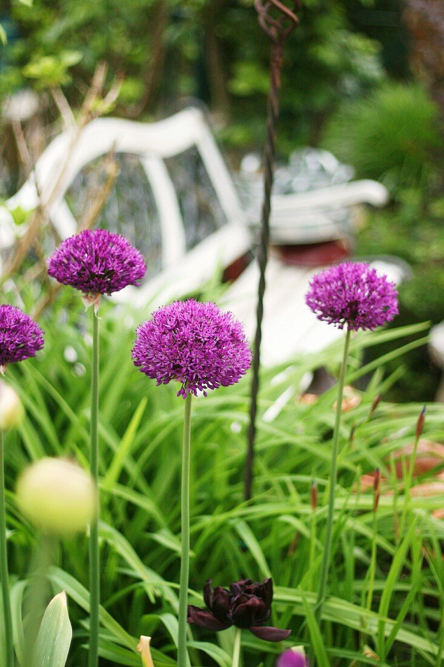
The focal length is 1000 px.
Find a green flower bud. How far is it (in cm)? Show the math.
Position in the image: (57, 495)
Edge pixels: (23, 472), (91, 519)
Size in the image = √((91 − 23)² + (519 − 472)²) = 83 px
Actual size ≈ 4.0 cm
Distance = focal length × actual size / size in the image = 1000 × 4.0 / 83 = 48.2 cm
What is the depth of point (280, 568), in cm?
107.0
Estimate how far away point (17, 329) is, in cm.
73.1
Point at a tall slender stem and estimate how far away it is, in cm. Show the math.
Position in the image: (332, 487)
Edge pixels: (318, 621), (348, 328)
Size in the image = √((348 − 318)² + (621 − 328)²) = 295 px
Actual size ≈ 25.1 cm
Distance = focal length × actual size / size in the image = 1000 × 25.1 / 295 = 85.1 cm
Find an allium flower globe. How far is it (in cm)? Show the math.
Position in the image: (192, 347)
Edge pixels: (136, 341), (251, 353)
Size in the image = √((251 − 136)² + (353 − 341)²) = 116 px
Actual size ≈ 8.0 cm
Distance = focal length × actual size / size in the image = 1000 × 8.0 / 116 = 69.0 cm
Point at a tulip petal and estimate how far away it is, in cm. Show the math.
Position in the image: (205, 619)
Edge pixels: (188, 611), (226, 629)
Size in the image = √((226 − 188)² + (629 − 611)²) = 42 px
Actual size ≈ 3.3 cm
Distance = focal length × actual size / size in the image = 1000 × 3.3 / 42 = 78.6 cm
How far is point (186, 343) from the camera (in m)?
0.684
